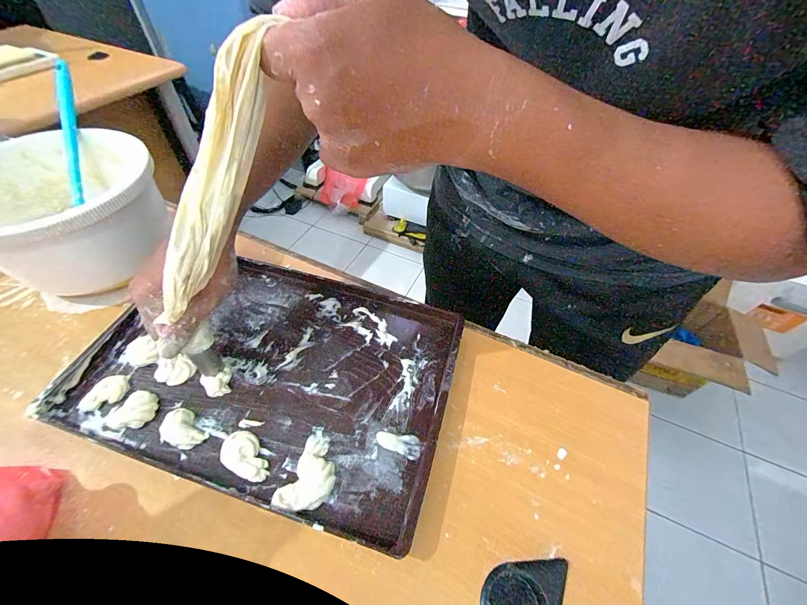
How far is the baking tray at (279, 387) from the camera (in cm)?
36.6
